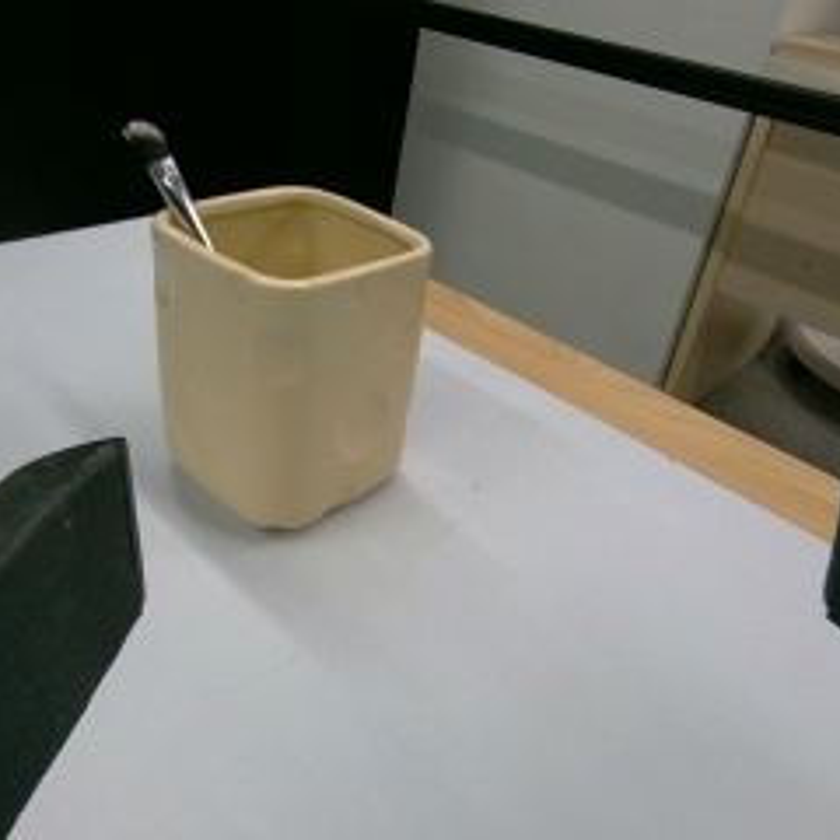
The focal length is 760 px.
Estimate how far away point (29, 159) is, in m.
1.264
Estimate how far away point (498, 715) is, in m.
0.243
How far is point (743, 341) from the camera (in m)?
1.737
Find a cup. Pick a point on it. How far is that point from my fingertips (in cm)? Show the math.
Where the fingertips would meet: pixel (479, 464), depth ≈ 11.2 cm
Cup: pixel (288, 306), depth ≈ 23.7 cm
Forward = object depth − fingertip depth = 23.7 − 11.2 = 12.5 cm
Right of the fingertips ≈ -4.9 cm
Down from the fingertips ≈ -4.2 cm
Straight-line distance = √(forward² + right² + down²) = √(12.5² + (-4.9)² + (-4.2)²) = 14.1 cm
